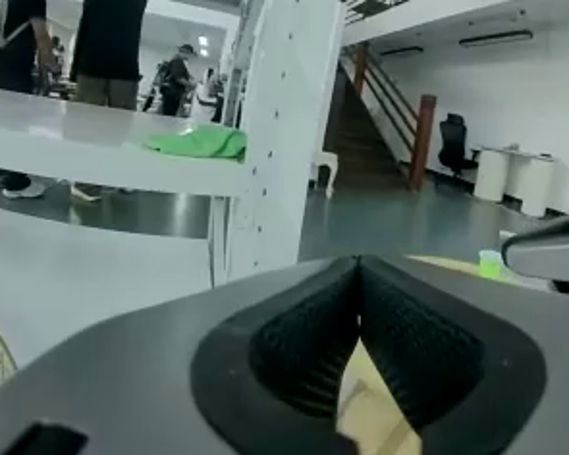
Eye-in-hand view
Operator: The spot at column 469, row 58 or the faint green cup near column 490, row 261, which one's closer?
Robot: Closer: the faint green cup near column 490, row 261
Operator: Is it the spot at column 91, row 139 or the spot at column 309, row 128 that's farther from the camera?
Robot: The spot at column 309, row 128 sits farther back.
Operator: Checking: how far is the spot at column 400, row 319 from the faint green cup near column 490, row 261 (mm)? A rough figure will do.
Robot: The distance is about 858 mm.
